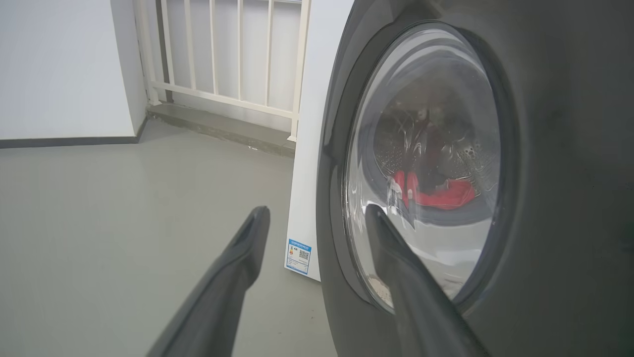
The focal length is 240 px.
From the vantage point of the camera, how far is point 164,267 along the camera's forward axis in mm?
688

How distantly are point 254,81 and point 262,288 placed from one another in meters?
1.123

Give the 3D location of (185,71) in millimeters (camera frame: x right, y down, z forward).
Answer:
(-797, -729, 1416)

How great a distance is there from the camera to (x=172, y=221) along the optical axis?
860 millimetres

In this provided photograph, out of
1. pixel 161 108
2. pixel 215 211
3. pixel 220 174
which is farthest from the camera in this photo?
pixel 161 108

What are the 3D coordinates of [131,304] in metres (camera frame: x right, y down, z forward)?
(-0.465, 0.279, 0.580)

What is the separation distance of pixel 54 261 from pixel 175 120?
3.505 ft

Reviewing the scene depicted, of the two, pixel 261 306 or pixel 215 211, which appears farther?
pixel 215 211

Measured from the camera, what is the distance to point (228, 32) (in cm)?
126.1

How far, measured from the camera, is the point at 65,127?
4.095 ft

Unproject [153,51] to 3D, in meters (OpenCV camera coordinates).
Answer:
(-0.988, -0.841, 1.387)

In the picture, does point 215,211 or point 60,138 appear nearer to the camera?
point 215,211

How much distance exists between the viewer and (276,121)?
1.417 metres

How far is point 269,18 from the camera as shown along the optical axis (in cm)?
116.9

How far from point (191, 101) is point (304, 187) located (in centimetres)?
134.1

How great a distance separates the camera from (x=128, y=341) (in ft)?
1.660

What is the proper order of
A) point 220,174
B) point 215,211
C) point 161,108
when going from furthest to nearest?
point 161,108 > point 220,174 > point 215,211

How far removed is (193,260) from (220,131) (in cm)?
88.5

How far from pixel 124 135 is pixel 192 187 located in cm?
68.6

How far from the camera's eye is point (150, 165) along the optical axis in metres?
1.203

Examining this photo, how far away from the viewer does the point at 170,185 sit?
3.492ft

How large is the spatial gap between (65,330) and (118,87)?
1241 mm
